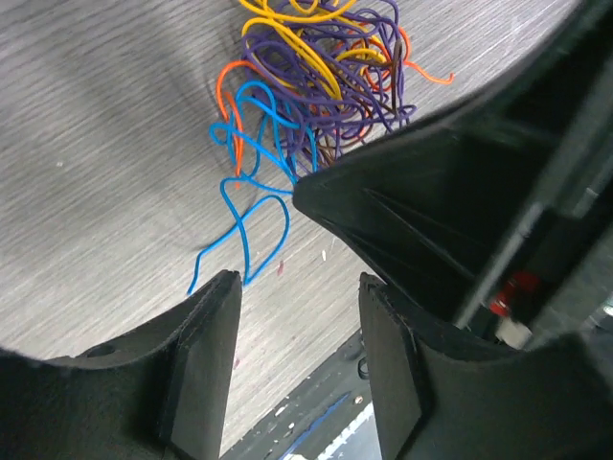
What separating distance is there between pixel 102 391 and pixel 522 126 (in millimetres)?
95

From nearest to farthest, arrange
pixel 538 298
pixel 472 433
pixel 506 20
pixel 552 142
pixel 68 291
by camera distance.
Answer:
pixel 472 433, pixel 552 142, pixel 538 298, pixel 68 291, pixel 506 20

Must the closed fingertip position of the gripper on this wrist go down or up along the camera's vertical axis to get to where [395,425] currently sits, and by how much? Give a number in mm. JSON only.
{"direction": "down", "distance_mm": 29}

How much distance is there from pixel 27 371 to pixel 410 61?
25.4 cm

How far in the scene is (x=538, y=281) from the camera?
10.6 cm

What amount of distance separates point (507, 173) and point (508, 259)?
0.021 meters

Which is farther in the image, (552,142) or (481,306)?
(481,306)

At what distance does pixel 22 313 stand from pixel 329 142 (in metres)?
0.171

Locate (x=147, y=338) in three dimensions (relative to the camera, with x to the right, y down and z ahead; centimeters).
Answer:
(-3.4, 2.3, 8.0)

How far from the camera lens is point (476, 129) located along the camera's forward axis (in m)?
0.090

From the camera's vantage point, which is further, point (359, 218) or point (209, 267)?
point (209, 267)

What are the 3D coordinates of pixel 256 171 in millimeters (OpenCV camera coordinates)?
(-27, -33, 202)

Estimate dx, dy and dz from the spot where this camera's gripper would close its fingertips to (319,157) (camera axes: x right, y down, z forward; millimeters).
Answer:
(10, -58, 54)

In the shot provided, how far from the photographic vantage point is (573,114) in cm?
7.7

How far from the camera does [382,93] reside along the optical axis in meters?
0.205

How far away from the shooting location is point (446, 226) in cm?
11.5

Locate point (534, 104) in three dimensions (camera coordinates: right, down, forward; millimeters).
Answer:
(49, -28, 81)

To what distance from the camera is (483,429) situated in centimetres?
5.4

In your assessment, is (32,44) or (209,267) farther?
(209,267)

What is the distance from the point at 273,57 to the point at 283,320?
167 millimetres

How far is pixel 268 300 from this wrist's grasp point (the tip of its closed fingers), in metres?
0.103

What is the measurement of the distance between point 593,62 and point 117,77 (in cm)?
15.5

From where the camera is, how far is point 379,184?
0.123 m

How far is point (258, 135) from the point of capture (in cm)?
19.6

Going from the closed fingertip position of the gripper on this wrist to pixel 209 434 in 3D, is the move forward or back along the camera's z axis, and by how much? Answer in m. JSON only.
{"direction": "back", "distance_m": 0.052}

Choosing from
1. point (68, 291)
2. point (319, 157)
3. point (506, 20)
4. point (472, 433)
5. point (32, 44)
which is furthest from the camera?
point (506, 20)

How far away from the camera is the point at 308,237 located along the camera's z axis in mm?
246
